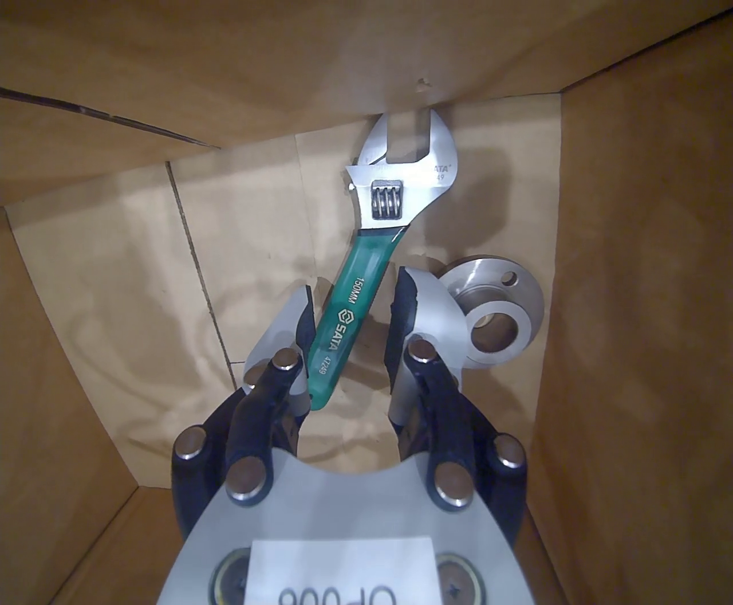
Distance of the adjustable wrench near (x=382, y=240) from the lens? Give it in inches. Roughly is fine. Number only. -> 5
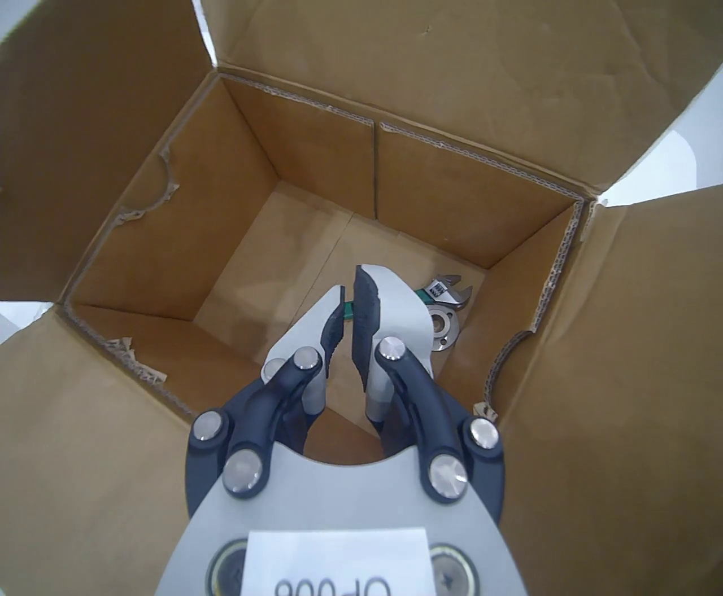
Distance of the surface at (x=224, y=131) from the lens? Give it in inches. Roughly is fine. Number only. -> 10
